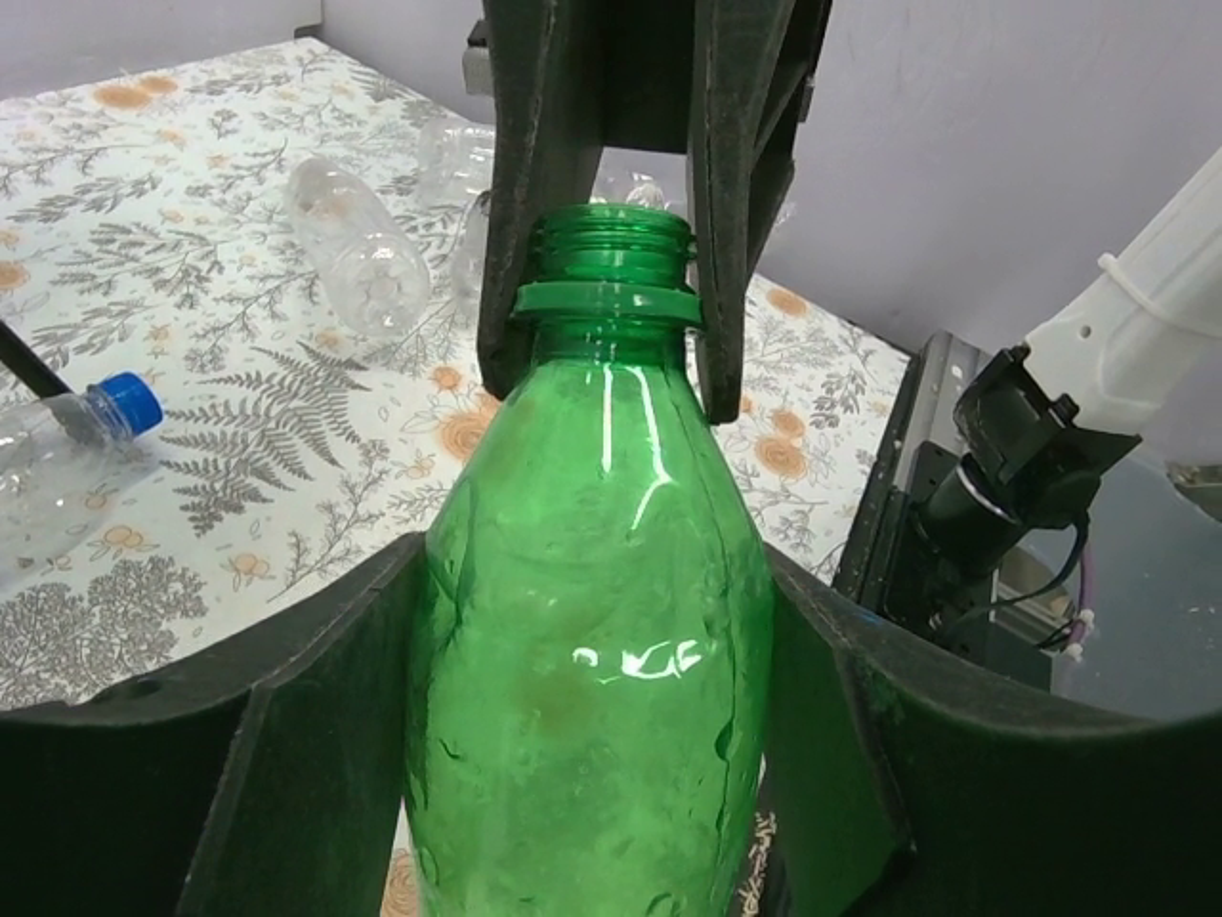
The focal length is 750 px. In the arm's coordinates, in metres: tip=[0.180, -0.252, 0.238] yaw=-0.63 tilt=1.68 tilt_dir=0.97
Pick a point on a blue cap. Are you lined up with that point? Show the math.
Blue cap: pixel (134, 400)
Where the gripper would land, going straight down: (589, 556)
Gap right in the picture ≈ -0.183 m
Gap up in the picture ≈ 0.183 m
Picture right, in the arm's axes = (cos(yaw), sin(yaw)) = (cos(-0.63), sin(-0.63)) = (0.808, -0.589)
Picture up, in the arm's axes = (-sin(yaw), cos(yaw)) = (0.589, 0.808)
Move = gap right × picture right + gap up × picture up = -0.183 × (0.808, -0.589) + 0.183 × (0.589, 0.808) = (-0.040, 0.256) m
Goal = tip + move = (0.180, -0.252) + (-0.040, 0.256) = (0.140, 0.004) m
Length of the move = √((-0.040)² + 0.256²) = 0.259 m
Lined up (within 0.02 m)? 0.259 ≥ 0.02, so no
